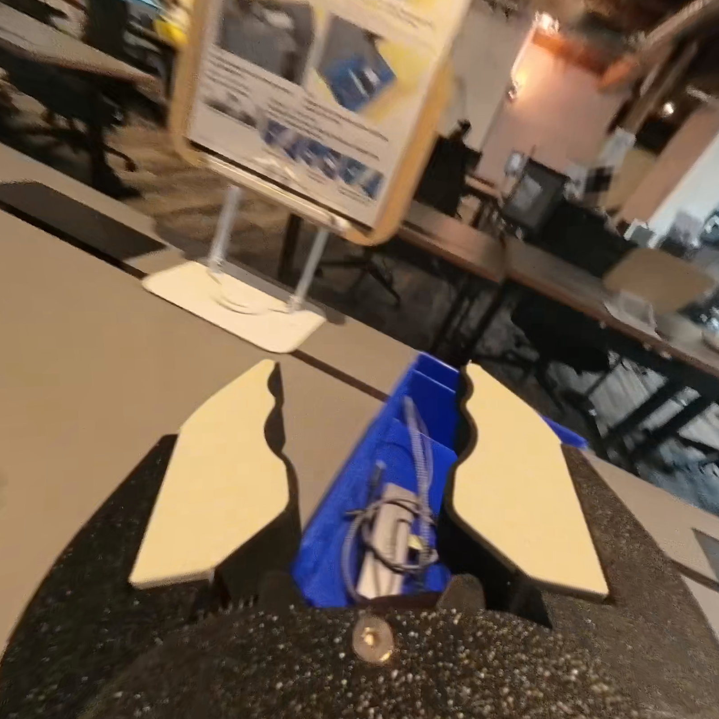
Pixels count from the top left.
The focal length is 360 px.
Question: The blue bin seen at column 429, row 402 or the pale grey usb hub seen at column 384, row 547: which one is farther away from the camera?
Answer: The blue bin

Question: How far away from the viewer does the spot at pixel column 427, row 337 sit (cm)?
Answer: 248.0 cm

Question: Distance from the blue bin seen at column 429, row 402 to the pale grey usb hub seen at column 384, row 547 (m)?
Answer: 0.187 m

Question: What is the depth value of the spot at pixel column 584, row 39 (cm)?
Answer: 519.4 cm

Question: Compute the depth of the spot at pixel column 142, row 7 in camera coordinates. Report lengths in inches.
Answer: 193.0 in

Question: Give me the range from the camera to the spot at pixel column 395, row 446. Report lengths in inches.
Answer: 16.9 in

